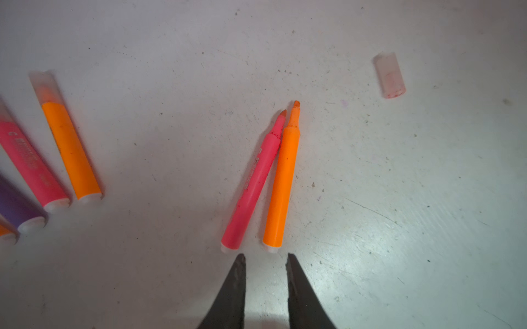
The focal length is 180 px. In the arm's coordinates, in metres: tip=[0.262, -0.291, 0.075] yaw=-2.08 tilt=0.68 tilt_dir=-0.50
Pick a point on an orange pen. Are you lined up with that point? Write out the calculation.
Orange pen: pixel (275, 225)
Going straight down, the gripper lands at: (264, 245)
Error right in the picture ≈ 0.008 m
Error up in the picture ≈ 0.015 m
Picture right, in the arm's axes = (cos(yaw), sin(yaw)) = (cos(-2.08), sin(-2.08)) = (-0.487, -0.873)
Picture up, in the arm's axes = (-sin(yaw), cos(yaw)) = (0.873, -0.487)
Move = error right * picture right + error up * picture up = 0.008 * (-0.487, -0.873) + 0.015 * (0.873, -0.487) = (0.009, -0.014) m
New position = tip + move = (0.262, -0.291) + (0.009, -0.014) = (0.271, -0.305) m
Length of the move = sqrt(0.009^2 + (-0.014)^2) = 0.017 m
Lined up (within 0.02 m)? 0.017 < 0.02, so yes
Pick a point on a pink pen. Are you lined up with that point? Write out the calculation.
Pink pen: pixel (235, 231)
Going straight down, the gripper lands at: (264, 245)
Error right in the picture ≈ -0.024 m
Error up in the picture ≈ 0.011 m
Picture right, in the arm's axes = (cos(yaw), sin(yaw)) = (cos(-2.08), sin(-2.08)) = (-0.487, -0.873)
Picture up, in the arm's axes = (-sin(yaw), cos(yaw)) = (0.873, -0.487)
Move = error right * picture right + error up * picture up = -0.024 * (-0.487, -0.873) + 0.011 * (0.873, -0.487) = (0.021, 0.016) m
New position = tip + move = (0.262, -0.291) + (0.021, 0.016) = (0.283, -0.275) m
Length of the move = sqrt(0.021^2 + 0.016^2) = 0.026 m
Lined up (within 0.02 m)? 0.026 >= 0.02, so no
